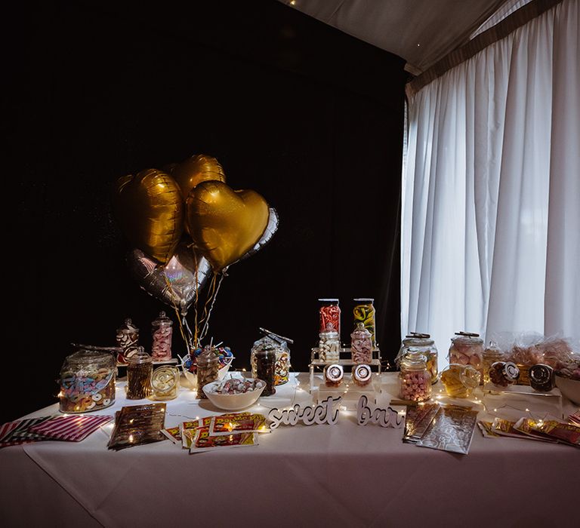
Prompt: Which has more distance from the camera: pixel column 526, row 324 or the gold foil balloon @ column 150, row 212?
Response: Measured from the camera, the farther of the gold foil balloon @ column 150, row 212 and pixel column 526, row 324 is pixel column 526, row 324.

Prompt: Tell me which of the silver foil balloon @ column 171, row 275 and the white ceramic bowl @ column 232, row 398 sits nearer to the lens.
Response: Of the white ceramic bowl @ column 232, row 398 and the silver foil balloon @ column 171, row 275, the one nearer the lens is the white ceramic bowl.

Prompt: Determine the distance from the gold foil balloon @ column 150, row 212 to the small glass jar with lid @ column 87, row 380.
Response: A string stretched from the gold foil balloon @ column 150, row 212 to the small glass jar with lid @ column 87, row 380 would measure 2.3 feet.

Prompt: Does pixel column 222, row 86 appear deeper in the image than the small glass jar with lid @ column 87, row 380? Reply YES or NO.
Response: YES

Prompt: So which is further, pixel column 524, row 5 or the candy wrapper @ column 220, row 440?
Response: In terms of distance to the camera, between pixel column 524, row 5 and the candy wrapper @ column 220, row 440 the larger belongs to pixel column 524, row 5.

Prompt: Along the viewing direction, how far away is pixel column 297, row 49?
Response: Pixel column 297, row 49 sits 8.7 feet from the camera.

